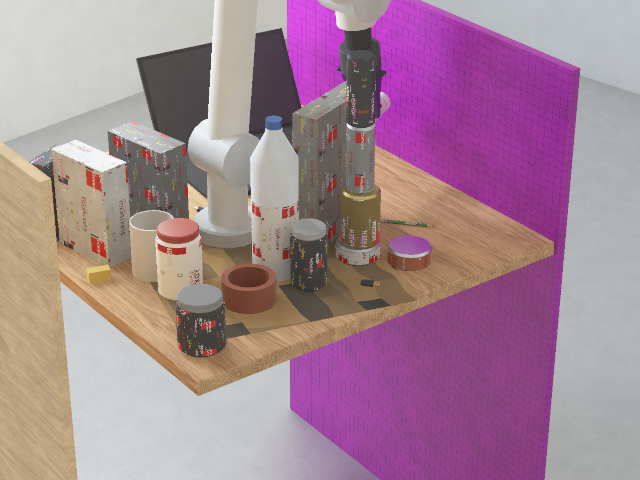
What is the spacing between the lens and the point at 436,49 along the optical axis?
3184 millimetres

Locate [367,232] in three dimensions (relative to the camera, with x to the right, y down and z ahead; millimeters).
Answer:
(89, -14, 2941)

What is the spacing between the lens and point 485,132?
313.4cm

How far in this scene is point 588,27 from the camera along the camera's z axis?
602.1 centimetres

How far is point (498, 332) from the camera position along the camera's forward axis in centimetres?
328.7

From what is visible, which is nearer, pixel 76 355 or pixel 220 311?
pixel 220 311

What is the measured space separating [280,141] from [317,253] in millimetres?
215

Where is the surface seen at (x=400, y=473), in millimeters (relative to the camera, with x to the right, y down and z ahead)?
(193, 560, 3759)

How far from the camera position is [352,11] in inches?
118.71

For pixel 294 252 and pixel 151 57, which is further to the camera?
pixel 151 57

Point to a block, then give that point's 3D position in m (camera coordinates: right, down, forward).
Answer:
[98, 274], at (-0.411, 0.064, 2.910)

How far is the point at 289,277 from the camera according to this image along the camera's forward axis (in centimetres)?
292.6

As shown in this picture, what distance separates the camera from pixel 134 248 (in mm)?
2900

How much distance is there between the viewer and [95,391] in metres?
4.179

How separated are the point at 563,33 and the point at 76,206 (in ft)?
11.588

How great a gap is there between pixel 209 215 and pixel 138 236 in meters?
0.213

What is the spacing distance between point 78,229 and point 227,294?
0.360m

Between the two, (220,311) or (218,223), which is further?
(218,223)

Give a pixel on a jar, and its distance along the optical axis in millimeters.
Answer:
[308, 255], 2845 millimeters
